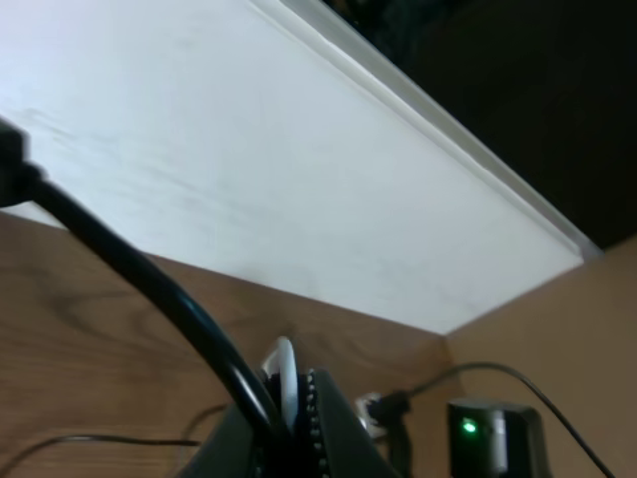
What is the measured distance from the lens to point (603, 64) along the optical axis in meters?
0.759

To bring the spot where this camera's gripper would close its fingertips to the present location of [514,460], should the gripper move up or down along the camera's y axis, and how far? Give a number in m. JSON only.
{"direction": "down", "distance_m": 0.130}

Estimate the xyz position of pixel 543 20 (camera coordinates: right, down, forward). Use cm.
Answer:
(40.9, -39.9, 81.0)

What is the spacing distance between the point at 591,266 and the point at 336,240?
0.588 meters

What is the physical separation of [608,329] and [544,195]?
11.33 inches

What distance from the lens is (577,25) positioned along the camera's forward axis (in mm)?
769

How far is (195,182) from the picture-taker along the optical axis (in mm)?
497

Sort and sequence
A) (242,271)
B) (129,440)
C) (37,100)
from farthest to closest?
(242,271), (129,440), (37,100)

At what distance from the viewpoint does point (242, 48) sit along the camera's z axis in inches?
15.13

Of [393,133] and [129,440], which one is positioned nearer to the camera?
[129,440]

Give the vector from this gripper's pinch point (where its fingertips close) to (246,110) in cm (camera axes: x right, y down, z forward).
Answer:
(-6.7, -16.5, 34.2)

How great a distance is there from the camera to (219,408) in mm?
531

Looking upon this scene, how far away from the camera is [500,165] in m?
0.658

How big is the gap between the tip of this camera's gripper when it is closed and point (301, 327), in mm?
645

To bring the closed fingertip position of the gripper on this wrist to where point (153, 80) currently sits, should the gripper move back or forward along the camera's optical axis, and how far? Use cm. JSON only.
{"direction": "forward", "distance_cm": 29.0}

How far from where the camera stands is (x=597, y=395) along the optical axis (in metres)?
0.838

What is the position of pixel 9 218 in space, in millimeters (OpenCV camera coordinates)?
(-352, -23, 465)

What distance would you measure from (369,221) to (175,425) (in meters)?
0.372

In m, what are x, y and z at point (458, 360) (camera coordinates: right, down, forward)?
(0.331, 0.290, 1.050)

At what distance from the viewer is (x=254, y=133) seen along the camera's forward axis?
1.514 feet

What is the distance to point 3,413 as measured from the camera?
36.5 cm

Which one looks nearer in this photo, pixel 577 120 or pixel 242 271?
pixel 242 271

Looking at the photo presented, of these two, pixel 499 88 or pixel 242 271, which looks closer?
pixel 242 271

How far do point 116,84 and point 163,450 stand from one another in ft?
1.236

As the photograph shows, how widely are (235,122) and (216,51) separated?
0.082 m

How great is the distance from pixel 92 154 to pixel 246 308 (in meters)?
0.324

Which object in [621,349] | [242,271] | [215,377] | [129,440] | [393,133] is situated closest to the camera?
[129,440]
